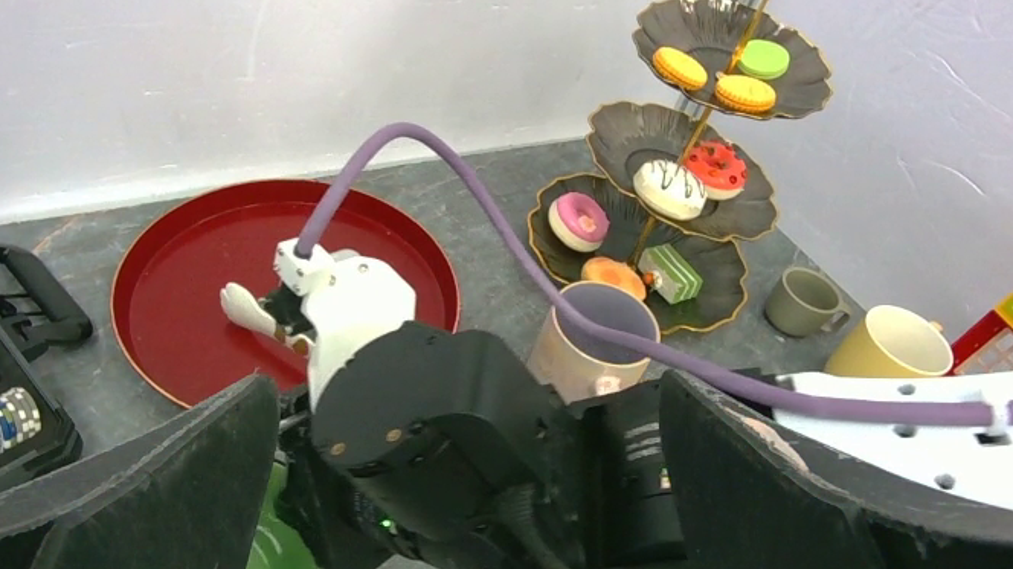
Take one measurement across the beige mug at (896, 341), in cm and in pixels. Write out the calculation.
Real size ≈ 9.3 cm
Opposite edges: (842, 341), (948, 341)
Size in the image = 948 − 842 = 106 px
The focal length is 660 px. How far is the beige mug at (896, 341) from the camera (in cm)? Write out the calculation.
Distance from the camera = focal length × real size / size in the image = 660 × 9.3 / 106 = 57.9 cm
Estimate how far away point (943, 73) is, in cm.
69.0
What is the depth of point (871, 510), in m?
0.074
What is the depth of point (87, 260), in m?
0.600
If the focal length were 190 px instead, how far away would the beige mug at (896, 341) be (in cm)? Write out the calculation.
Distance from the camera = focal length × real size / size in the image = 190 × 9.3 / 106 = 16.7 cm
